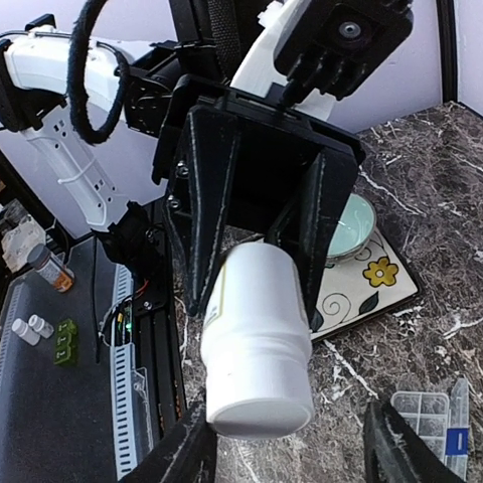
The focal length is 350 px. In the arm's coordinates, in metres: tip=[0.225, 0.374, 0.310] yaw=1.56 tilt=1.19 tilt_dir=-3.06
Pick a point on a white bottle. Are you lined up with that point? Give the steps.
White bottle: pixel (255, 346)
Going straight down, the gripper lands at: (290, 417)
Gap right in the image: about -0.004 m
Gap up in the image: about 0.014 m
Image right, in the arm's axes = (cos(yaw), sin(yaw)) = (cos(1.56), sin(1.56)) = (0.011, 1.000)
Image up, in the arm's axes = (-sin(yaw), cos(yaw)) = (-1.000, 0.011)
Move = gap right * image right + gap up * image up = -0.004 * (0.011, 1.000) + 0.014 * (-1.000, 0.011) = (-0.014, -0.004) m
Target = tip + move = (0.225, 0.374) + (-0.014, -0.004) = (0.211, 0.370) m
Length of the move = sqrt((-0.014)^2 + (-0.004)^2) = 0.015 m
Lined up (within 0.02 m)? 0.015 < 0.02, so yes
